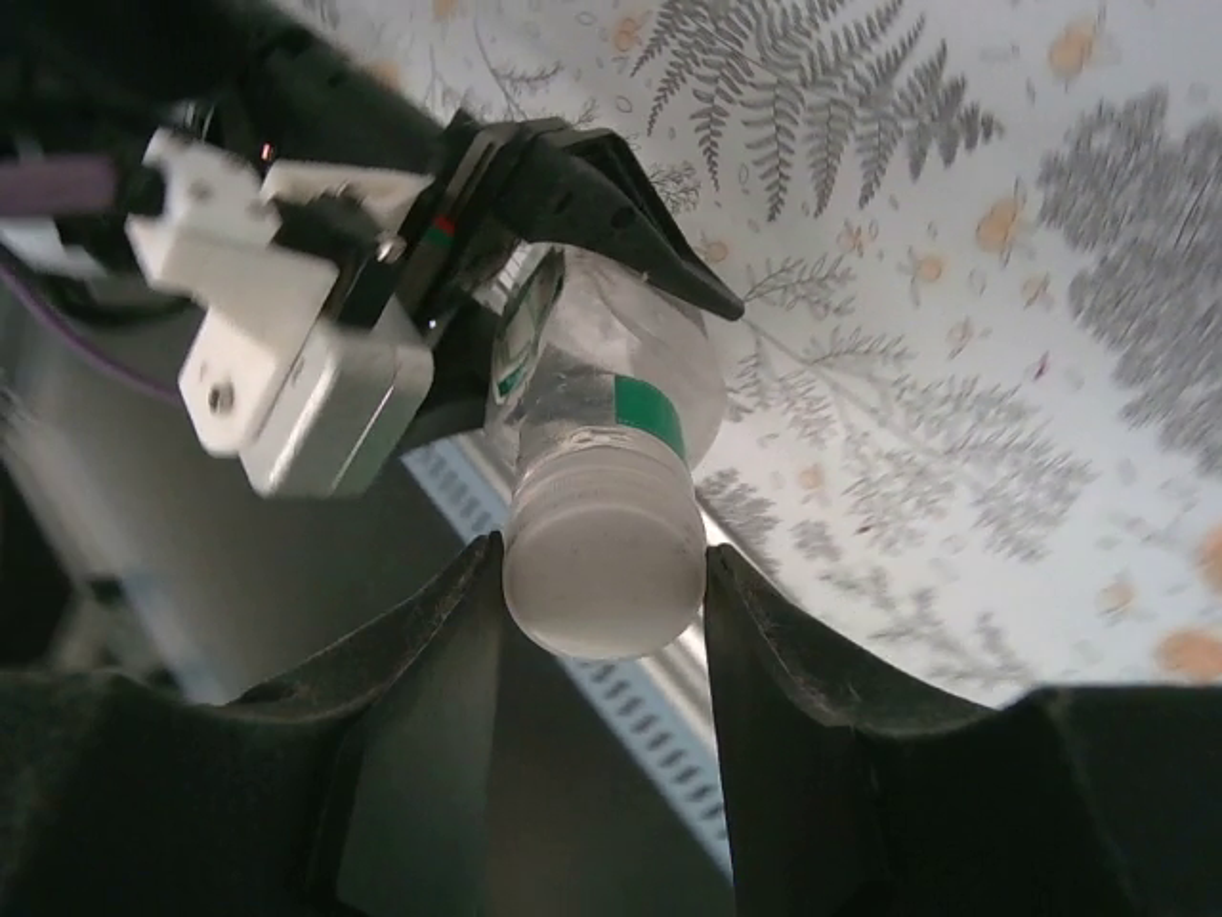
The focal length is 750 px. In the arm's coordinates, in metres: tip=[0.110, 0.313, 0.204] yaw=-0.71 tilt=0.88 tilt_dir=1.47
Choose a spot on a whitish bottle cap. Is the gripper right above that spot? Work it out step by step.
Whitish bottle cap: pixel (602, 553)
Where the gripper would land: (605, 552)
Gap right in the image ≈ 0.007 m
Gap up in the image ≈ 0.004 m
Image right, in the arm's axes = (cos(yaw), sin(yaw)) = (cos(-0.71), sin(-0.71)) = (0.758, -0.652)
Image up, in the arm's axes = (-sin(yaw), cos(yaw)) = (0.652, 0.758)
Move = gap right * image right + gap up * image up = 0.007 * (0.758, -0.652) + 0.004 * (0.652, 0.758) = (0.008, -0.002) m
Goal = tip + move = (0.110, 0.313) + (0.008, -0.002) = (0.118, 0.311) m
Distance to move = sqrt(0.008^2 + (-0.002)^2) = 0.008 m
Lined up (within 0.02 m)? 0.008 < 0.02, so yes
